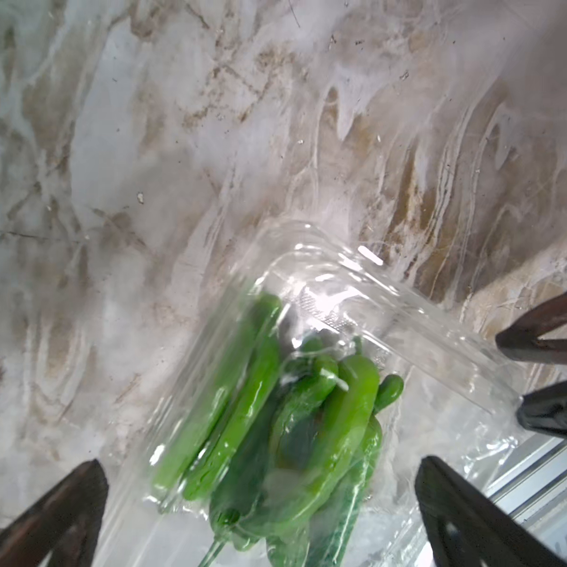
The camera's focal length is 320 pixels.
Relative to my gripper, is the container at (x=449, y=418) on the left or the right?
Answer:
Easy: right.
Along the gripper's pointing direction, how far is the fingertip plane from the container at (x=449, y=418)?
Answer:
0.090 m in the pointing direction.
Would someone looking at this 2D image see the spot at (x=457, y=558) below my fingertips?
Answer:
Yes.
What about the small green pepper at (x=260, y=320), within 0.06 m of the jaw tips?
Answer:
No
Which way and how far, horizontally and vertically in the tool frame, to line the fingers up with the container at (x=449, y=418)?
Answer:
Shift 0.122 m to the right and 0.075 m down.
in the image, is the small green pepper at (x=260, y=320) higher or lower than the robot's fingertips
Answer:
The small green pepper at (x=260, y=320) is higher in the image.
